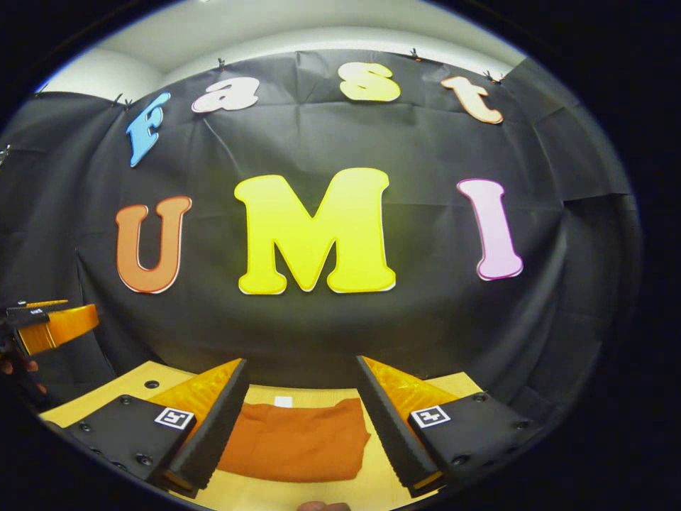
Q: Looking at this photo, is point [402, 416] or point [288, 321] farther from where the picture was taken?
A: point [288, 321]
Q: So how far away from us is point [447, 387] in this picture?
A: 536 millimeters
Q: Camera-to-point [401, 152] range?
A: 554 millimeters
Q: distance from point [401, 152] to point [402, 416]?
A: 641 millimeters
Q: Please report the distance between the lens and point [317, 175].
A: 524 millimeters
